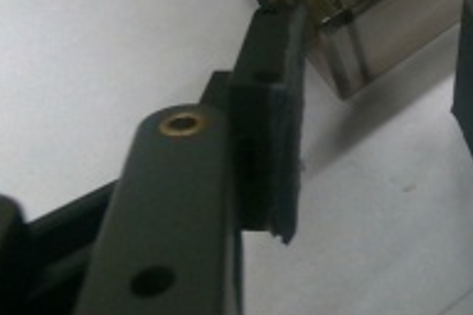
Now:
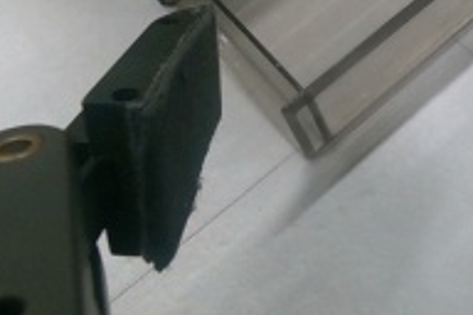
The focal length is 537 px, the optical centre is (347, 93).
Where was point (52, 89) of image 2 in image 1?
hidden
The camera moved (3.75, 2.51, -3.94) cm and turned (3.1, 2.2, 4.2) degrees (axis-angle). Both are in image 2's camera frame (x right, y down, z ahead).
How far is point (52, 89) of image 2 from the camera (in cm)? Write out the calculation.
Match in image 1: hidden, so can't triangulate
Depth by eye ≈ 16.2 cm
